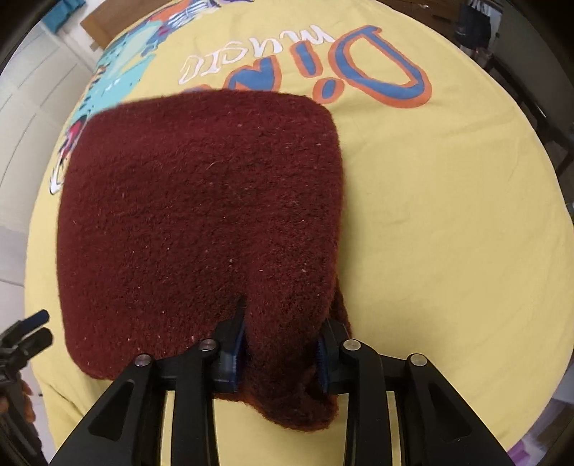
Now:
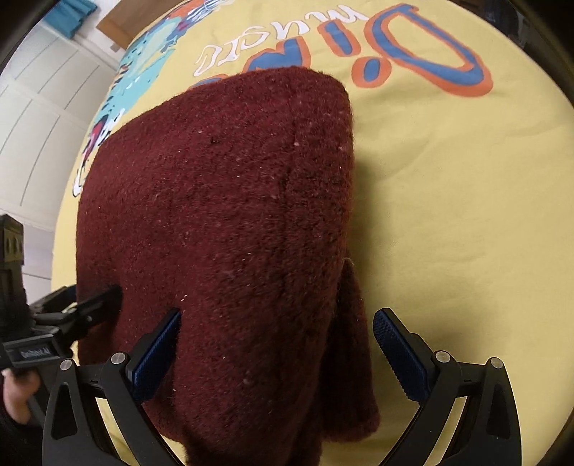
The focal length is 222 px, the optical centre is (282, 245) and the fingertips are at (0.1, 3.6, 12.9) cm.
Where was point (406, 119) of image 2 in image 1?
[353, 128]
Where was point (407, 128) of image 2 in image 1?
[353, 136]
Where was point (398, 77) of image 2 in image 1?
[348, 95]
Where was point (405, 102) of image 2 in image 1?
[352, 114]
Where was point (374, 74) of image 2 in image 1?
[330, 92]
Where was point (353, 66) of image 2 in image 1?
[315, 86]
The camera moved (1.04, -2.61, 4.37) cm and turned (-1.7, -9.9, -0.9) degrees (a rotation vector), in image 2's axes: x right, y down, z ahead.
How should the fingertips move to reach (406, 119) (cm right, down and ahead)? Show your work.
Same point in image 1: (353, 128)
Lens distortion: too large to triangulate
Depth ≈ 11.4 cm
Right of the camera ≈ 8.3 cm
Down from the camera ≈ -8.5 cm
From the fingertips = (right, down, depth) - fingertips = (8.3, -8.5, 11.4) - (0.1, 3.6, 12.9) = (8.2, -12.1, -1.5) cm
If I closed now, would that point be between the fingertips? no
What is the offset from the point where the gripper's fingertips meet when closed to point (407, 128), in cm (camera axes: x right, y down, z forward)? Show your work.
Same point in image 1: (353, 136)
Lens distortion: too large to triangulate
Depth ≈ 11.4 cm
Right of the camera ≈ 8.2 cm
Down from the camera ≈ -7.7 cm
From the fingertips = (right, down, depth) - fingertips = (8.2, -7.7, 11.4) - (0.1, 3.6, 12.9) = (8.1, -11.3, -1.5) cm
If I closed now, would that point be between the fingertips? no
